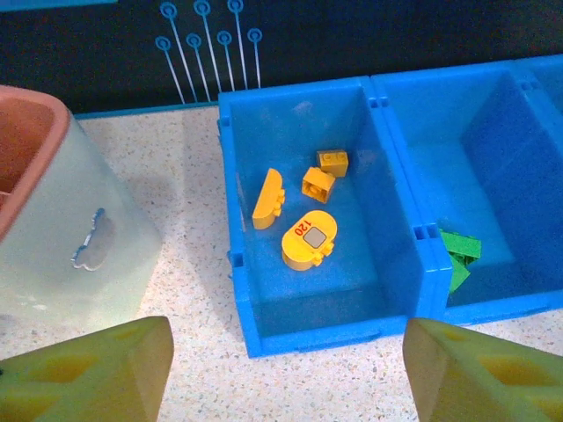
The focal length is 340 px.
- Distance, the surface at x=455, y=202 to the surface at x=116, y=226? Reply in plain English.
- Straight-line distance, the surface at x=455, y=202 to the surface at x=116, y=226: 36.0 centimetres.
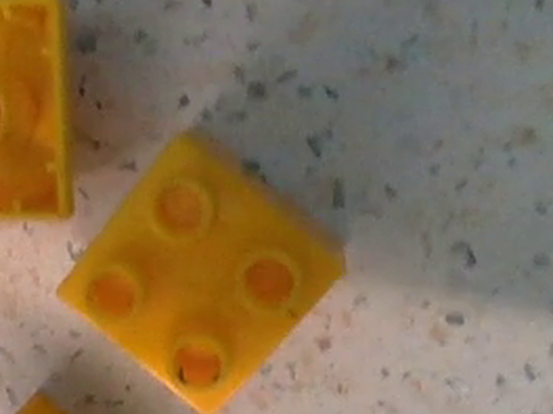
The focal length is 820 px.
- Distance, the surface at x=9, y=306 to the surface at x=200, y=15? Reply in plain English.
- Straight-line distance, the surface at x=9, y=306 to the surface at x=200, y=15: 6.0 centimetres.
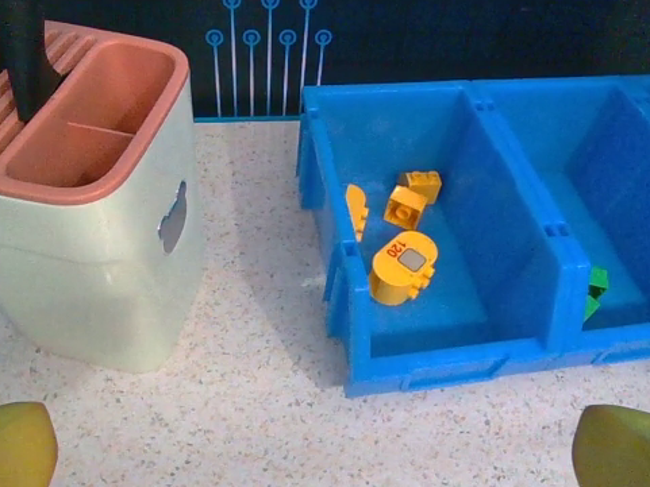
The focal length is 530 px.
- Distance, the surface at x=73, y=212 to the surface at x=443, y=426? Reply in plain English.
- Straight-line distance, the surface at x=73, y=212 to the surface at x=443, y=426: 29.6 centimetres.
